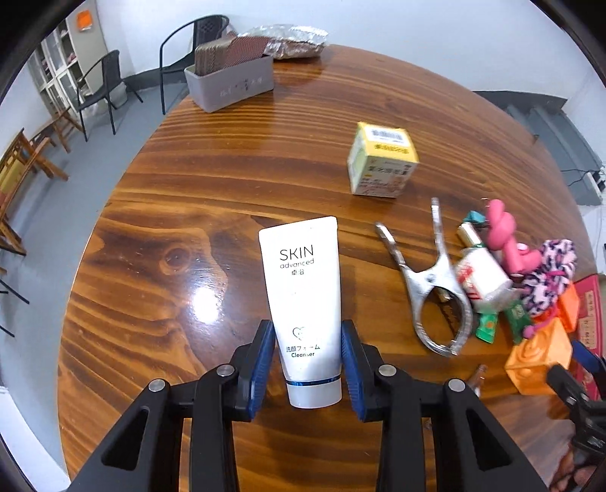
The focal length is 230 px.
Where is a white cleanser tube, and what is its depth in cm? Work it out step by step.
Position in the image: (299, 253)
Endpoints: (272, 319), (340, 309)
Apparent size = √((340 − 272)² + (319 − 309)²) = 69 px
True size ≈ 3.2 cm
Depth = focal length × true size / apparent size = 230 × 3.2 / 69 = 10.7 cm
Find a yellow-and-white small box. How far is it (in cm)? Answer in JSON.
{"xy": [381, 161], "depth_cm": 14.6}
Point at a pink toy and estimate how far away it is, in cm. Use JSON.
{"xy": [503, 243], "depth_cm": 14.3}
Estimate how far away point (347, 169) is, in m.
0.190
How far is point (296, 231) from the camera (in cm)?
9.9
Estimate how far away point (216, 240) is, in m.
0.158
